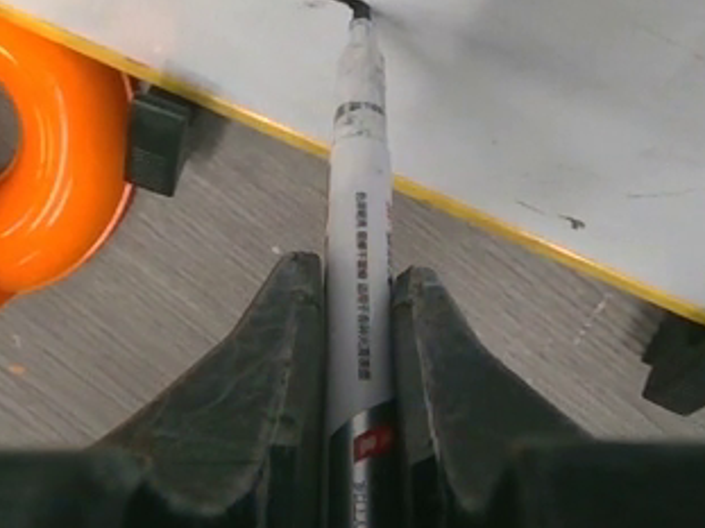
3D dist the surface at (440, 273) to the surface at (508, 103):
84 mm
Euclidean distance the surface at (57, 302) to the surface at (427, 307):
180 mm
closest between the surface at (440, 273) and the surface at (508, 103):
the surface at (508, 103)
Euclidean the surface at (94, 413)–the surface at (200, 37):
128 mm
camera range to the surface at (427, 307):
121 mm
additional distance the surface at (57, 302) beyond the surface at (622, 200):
77 mm
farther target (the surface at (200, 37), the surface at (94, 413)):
the surface at (94, 413)
